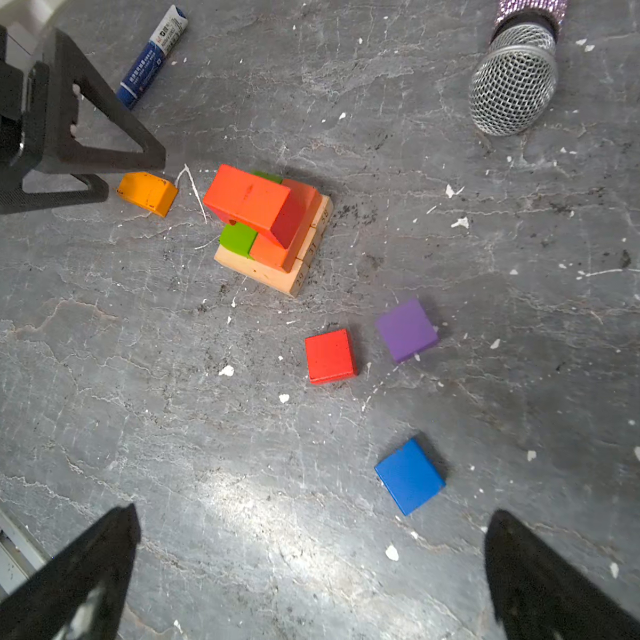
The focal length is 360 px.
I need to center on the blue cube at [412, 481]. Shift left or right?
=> Right
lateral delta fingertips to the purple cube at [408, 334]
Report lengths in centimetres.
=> Right by 6.4 cm
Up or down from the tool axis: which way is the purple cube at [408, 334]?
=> Down
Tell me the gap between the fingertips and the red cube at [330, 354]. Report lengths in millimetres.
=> 148 mm
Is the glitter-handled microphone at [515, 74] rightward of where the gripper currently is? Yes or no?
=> Yes
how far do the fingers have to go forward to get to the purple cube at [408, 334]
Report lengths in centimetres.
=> 13.6 cm
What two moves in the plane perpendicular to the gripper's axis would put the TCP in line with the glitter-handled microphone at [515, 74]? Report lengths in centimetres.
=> Right by 12.4 cm and up by 11.4 cm
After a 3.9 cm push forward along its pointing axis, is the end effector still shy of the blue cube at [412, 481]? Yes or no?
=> Yes
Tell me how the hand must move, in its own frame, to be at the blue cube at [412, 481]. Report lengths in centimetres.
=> Right by 6.1 cm, down by 8.3 cm and forward by 8.3 cm
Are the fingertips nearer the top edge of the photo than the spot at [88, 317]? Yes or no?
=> No
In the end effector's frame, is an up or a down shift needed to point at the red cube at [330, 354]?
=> Down
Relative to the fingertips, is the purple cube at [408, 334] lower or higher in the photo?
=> Higher
